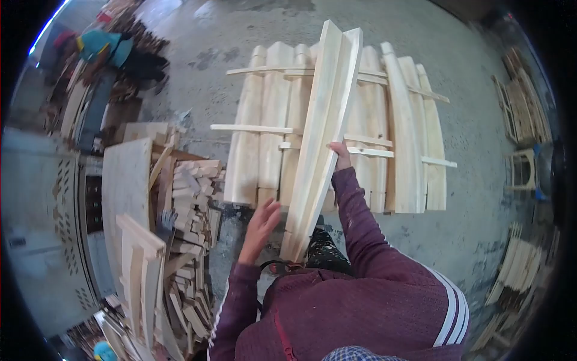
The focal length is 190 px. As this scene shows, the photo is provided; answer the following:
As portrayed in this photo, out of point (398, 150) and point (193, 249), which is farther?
point (193, 249)

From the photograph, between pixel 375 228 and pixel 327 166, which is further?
pixel 327 166

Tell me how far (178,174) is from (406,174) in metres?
1.07

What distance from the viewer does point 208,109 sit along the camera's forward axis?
1404 mm

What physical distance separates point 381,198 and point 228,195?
0.57m

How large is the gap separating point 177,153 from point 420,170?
1115 mm

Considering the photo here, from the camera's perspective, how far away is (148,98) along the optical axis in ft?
4.77

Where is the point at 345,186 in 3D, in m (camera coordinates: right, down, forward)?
(0.148, 0.009, 0.419)

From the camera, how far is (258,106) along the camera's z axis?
2.261 feet

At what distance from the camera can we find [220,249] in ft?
4.49

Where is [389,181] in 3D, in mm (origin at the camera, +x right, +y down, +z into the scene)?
(407, -5, 625)

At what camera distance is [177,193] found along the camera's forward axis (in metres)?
0.88

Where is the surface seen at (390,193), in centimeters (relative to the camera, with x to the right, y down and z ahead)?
(41.3, 4.2, 62.6)

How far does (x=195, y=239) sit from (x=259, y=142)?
0.63m

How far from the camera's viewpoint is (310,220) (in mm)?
427

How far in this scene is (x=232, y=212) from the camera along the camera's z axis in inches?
53.98

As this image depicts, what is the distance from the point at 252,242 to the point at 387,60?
2.704 ft

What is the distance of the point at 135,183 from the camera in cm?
59.8

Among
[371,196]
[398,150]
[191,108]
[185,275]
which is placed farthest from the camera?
[191,108]

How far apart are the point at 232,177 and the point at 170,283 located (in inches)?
29.81

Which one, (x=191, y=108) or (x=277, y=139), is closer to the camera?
(x=277, y=139)

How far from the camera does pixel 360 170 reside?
618 mm

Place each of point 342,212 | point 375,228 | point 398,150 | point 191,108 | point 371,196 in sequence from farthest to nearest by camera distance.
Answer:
point 191,108 > point 371,196 > point 398,150 > point 342,212 > point 375,228
